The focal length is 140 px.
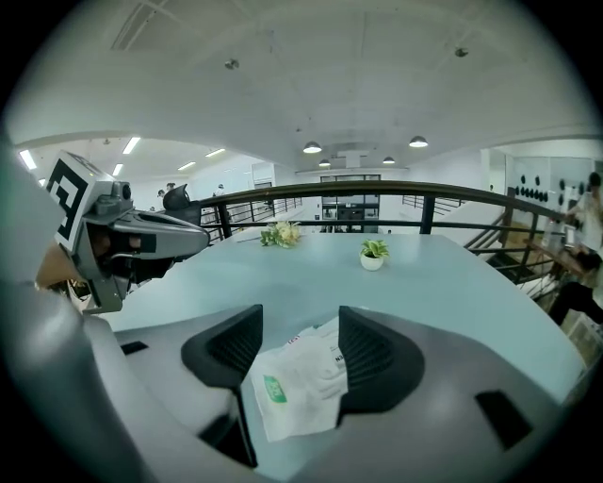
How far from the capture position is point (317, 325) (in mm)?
186

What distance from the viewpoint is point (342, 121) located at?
3707 mm

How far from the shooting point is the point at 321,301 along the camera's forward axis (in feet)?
0.93

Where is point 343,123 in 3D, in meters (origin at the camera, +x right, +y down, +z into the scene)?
(1.333, -3.776, 3.811)

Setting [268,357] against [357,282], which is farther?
[357,282]

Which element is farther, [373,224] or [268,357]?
[373,224]

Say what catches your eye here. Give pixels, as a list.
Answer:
- pack [299, 381]

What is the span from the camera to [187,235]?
12.8 cm

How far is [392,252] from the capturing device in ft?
1.53

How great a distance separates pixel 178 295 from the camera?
29.7 cm

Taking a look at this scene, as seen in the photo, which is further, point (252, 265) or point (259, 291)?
point (252, 265)

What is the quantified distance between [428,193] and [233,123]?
3786 mm

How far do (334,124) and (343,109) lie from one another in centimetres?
79.2

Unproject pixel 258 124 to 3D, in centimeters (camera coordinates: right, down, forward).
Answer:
(-118.9, -308.3, 313.4)

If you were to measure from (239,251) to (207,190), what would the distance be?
22.184 feet

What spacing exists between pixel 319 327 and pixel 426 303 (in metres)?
0.24

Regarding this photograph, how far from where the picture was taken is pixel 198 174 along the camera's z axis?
544.2 cm

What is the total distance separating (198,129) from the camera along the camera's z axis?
1.94 m
